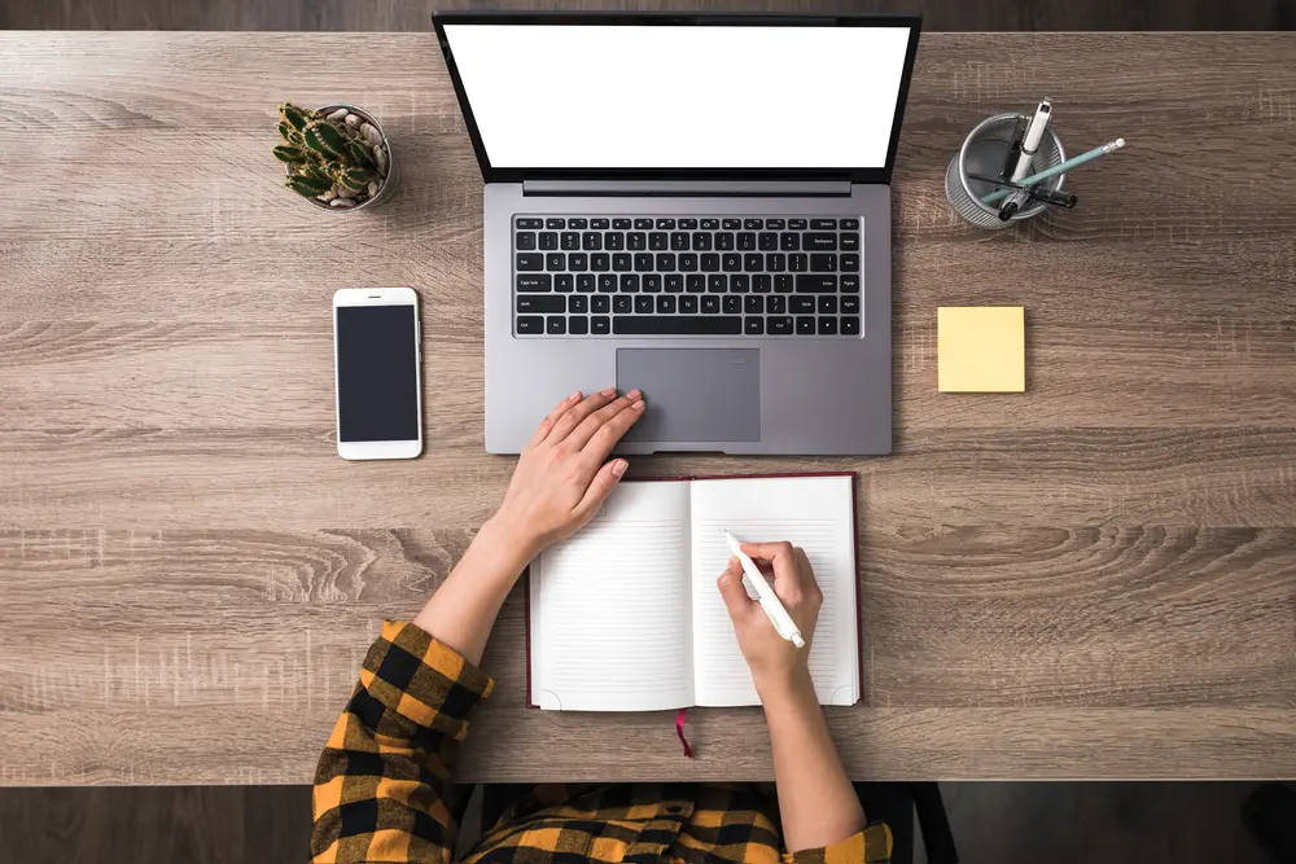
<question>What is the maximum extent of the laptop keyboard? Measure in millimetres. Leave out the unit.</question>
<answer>303</answer>
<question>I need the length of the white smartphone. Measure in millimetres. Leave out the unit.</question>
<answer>151</answer>
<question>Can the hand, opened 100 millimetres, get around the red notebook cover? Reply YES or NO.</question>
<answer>NO</answer>
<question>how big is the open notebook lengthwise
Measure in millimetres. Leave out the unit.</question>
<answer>298</answer>
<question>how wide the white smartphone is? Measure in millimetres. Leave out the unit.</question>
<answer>74</answer>
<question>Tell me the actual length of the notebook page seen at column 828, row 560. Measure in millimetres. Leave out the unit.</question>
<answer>199</answer>
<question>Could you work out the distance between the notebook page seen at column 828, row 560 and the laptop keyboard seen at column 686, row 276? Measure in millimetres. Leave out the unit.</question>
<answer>278</answer>
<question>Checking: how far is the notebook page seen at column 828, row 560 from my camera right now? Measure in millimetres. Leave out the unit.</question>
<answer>786</answer>
